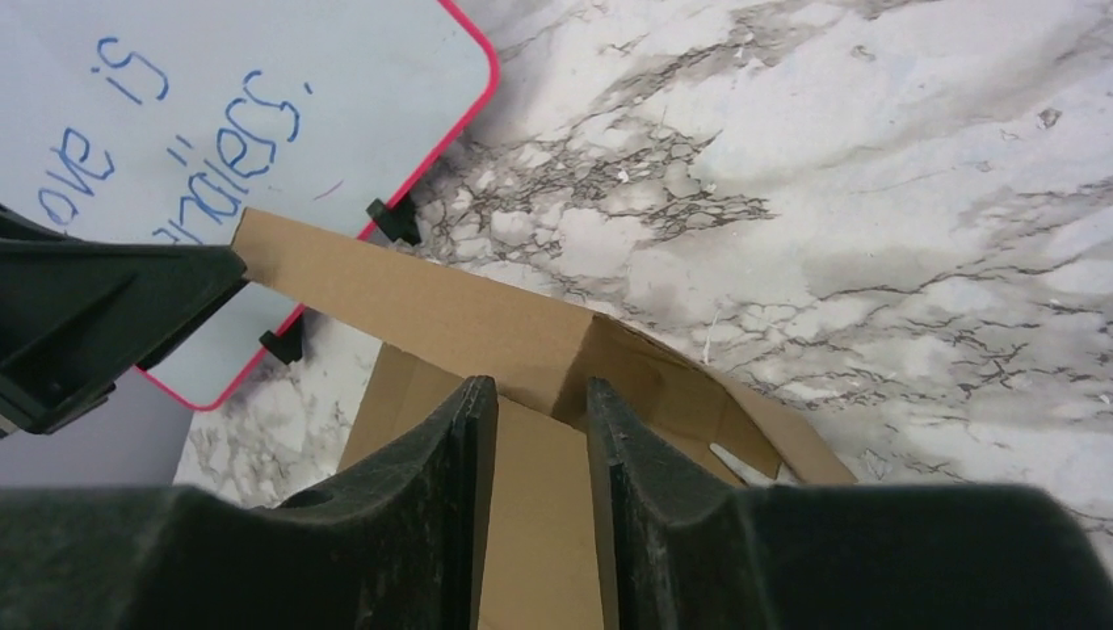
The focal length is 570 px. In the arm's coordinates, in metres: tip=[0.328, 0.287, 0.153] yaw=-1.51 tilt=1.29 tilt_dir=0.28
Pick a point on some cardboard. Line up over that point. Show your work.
Cardboard: at (461, 327)
Where the gripper would land: (539, 390)
Error right in the image ~ -0.027 m
Error up in the image ~ 0.022 m
Image right, in the arm's axes = (cos(yaw), sin(yaw)) = (cos(-1.51), sin(-1.51)) = (0.061, -0.998)
Image up, in the arm's axes = (-sin(yaw), cos(yaw)) = (0.998, 0.061)
Move = error right * image right + error up * image up = -0.027 * (0.061, -0.998) + 0.022 * (0.998, 0.061) = (0.020, 0.028) m
Target = tip + move = (0.328, 0.287) + (0.020, 0.028) = (0.348, 0.315) m
Length of the move = sqrt(0.020**2 + 0.028**2) = 0.034 m
Lined up already (within 0.02 m)? 0.034 >= 0.02, so no
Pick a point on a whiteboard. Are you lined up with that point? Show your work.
Whiteboard: at (198, 108)
Where the gripper would land: (539, 390)
Error right in the image ~ -0.295 m
Error up in the image ~ 0.235 m
Image right, in the arm's axes = (cos(yaw), sin(yaw)) = (cos(-1.51), sin(-1.51)) = (0.061, -0.998)
Image up, in the arm's axes = (-sin(yaw), cos(yaw)) = (0.998, 0.061)
Move = error right * image right + error up * image up = -0.295 * (0.061, -0.998) + 0.235 * (0.998, 0.061) = (0.217, 0.309) m
Target = tip + move = (0.328, 0.287) + (0.217, 0.309) = (0.545, 0.596) m
Length of the move = sqrt(0.217**2 + 0.309**2) = 0.378 m
Lined up (within 0.02 m)? 0.378 >= 0.02, so no
